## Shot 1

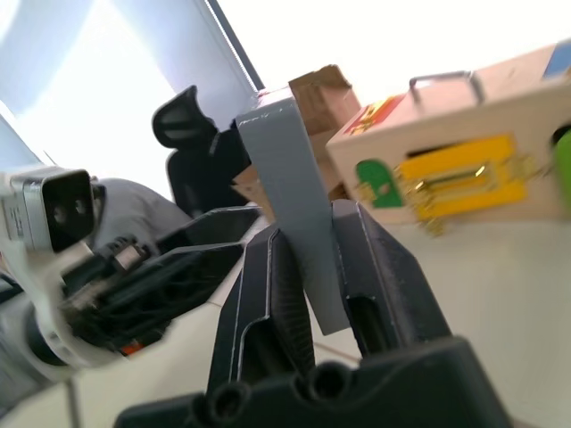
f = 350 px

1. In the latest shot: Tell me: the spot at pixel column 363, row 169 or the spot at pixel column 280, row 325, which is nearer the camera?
spot at pixel column 280, row 325
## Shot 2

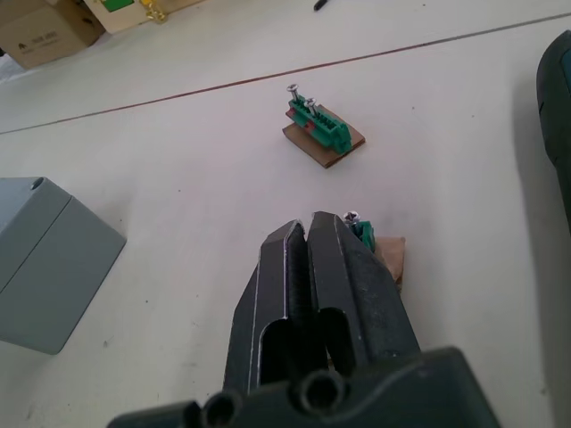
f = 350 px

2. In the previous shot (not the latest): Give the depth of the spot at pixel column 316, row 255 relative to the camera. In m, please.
0.093
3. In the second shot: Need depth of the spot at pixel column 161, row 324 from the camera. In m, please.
0.143
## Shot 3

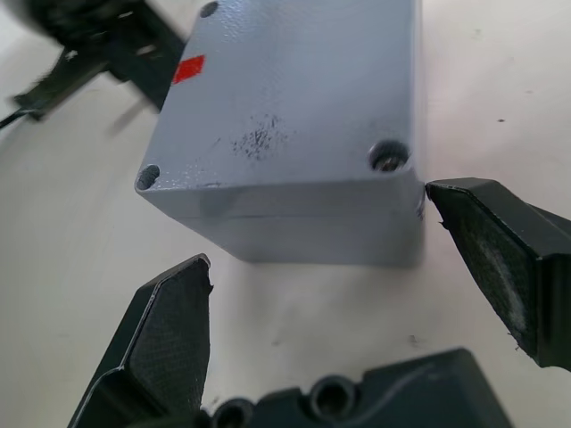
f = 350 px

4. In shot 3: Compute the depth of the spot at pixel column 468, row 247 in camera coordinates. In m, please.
0.084
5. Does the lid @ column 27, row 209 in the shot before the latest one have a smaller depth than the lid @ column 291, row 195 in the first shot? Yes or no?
No.
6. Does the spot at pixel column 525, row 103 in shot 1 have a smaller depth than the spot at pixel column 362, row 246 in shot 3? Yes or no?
No.
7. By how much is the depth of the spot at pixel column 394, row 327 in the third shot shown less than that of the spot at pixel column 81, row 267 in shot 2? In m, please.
0.067
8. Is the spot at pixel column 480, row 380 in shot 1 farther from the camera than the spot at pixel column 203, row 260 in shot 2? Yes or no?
No.
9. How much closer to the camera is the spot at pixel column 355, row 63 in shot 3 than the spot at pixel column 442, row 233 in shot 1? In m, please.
0.315
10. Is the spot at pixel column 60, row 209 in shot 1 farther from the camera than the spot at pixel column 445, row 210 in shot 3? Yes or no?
Yes.
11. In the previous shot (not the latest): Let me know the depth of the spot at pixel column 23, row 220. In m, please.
0.150
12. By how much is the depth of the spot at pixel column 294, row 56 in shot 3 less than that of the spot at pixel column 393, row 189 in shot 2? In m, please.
0.062
